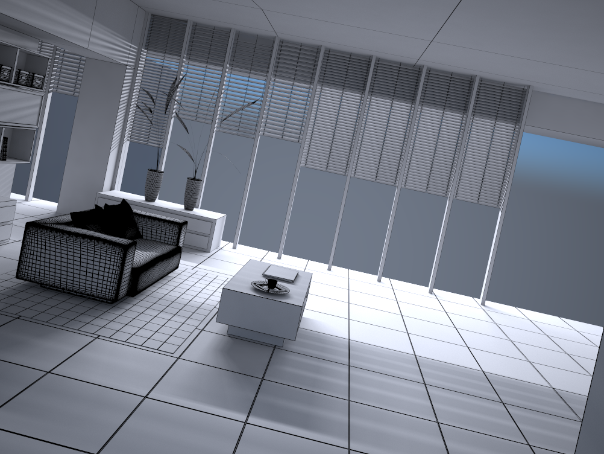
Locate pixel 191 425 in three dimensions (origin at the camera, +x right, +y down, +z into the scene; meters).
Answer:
(-0.60, 1.07, 3.03)

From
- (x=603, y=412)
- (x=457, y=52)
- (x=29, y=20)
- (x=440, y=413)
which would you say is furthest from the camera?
(x=457, y=52)

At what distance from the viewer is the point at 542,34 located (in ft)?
15.3

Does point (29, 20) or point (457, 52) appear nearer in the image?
point (29, 20)

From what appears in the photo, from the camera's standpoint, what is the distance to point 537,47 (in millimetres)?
5119

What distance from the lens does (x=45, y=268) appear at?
14.5 feet

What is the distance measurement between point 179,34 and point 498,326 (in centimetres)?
577

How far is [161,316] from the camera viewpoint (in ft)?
14.8

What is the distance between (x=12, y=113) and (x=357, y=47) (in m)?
4.20

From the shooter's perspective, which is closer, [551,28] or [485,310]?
[551,28]

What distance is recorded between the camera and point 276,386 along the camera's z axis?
12.2ft

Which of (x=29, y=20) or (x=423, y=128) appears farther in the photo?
(x=423, y=128)

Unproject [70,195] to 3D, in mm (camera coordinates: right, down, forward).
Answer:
(-3269, -449, 7485)

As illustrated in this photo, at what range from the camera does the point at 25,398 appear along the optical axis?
2947mm

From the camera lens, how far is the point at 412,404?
12.8 ft

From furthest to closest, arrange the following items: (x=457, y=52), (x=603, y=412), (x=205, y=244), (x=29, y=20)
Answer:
(x=205, y=244) > (x=457, y=52) > (x=29, y=20) > (x=603, y=412)

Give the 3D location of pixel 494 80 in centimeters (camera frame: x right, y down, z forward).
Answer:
(267, -202, 719)

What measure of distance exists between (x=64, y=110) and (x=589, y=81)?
42.5 feet

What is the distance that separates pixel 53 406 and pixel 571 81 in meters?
6.28

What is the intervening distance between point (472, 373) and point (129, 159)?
15496mm

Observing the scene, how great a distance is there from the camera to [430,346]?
5.22m

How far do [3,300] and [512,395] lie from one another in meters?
4.06

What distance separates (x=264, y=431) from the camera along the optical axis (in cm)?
313
